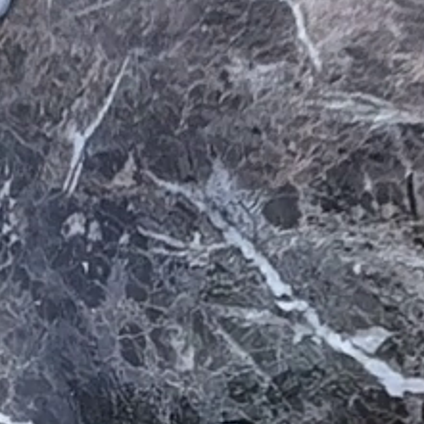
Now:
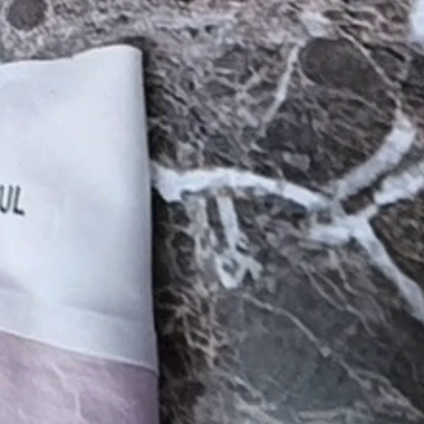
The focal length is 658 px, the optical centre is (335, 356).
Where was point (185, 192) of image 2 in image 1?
[406, 392]
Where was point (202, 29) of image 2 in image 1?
out of view
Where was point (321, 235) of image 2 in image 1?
out of view
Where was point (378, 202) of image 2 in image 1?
out of view
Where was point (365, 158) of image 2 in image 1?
out of view
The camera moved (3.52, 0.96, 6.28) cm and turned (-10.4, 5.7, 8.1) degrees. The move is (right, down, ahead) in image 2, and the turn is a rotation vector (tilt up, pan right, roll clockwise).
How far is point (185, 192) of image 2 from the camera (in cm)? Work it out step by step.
In image 1: (406, 392)
Lens distortion: too large to triangulate
Depth ~ 14.6 cm
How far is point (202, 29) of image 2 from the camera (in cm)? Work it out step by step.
In image 1: out of view, so can't triangulate
Depth ~ 13.8 cm
